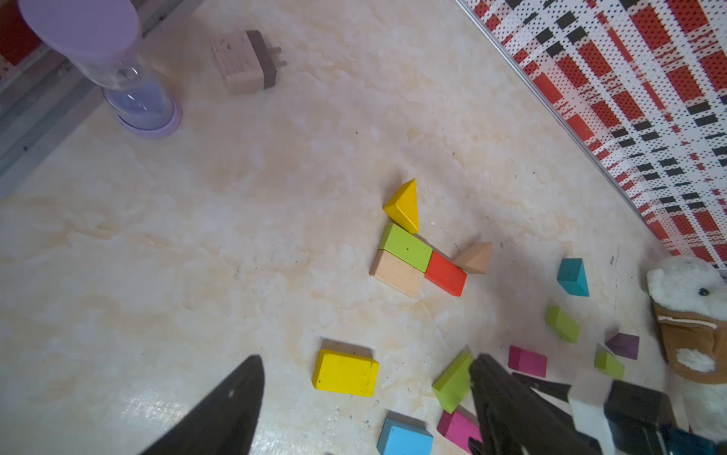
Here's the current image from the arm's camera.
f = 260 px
Query: Ignoring the half of the frame that the wood wedge near (x=474, y=258) is in, which half remains to look at, right or left?
a) left
b) right
Result: a)
Query: In this photo, which way should my eyes move to go from the beige plug near (x=246, y=63) to the lilac hourglass near (x=118, y=75), right or left?
a) left
b) right
Result: a)
Query: In the camera image, the beige plug near (x=246, y=63) is present on which side of the wood wedge near (x=474, y=258): right or left?
a) right
b) left
Result: b)
Query: In a left-to-right mirrored copy of this picture, which half holds the lilac hourglass near (x=118, y=75): right or left?
a) left
b) right
Result: b)
Query: Would a depth camera at this viewpoint give the lilac hourglass near (x=118, y=75) a greater depth reading than the beige plug near (x=246, y=63)?
a) yes
b) no
Result: b)
Query: If the image were displayed upside down on a monitor, which of the wood wedge near (x=474, y=258) or the lilac hourglass near (x=118, y=75) would a viewer see further up the screen?
a) the wood wedge
b) the lilac hourglass
Result: a)
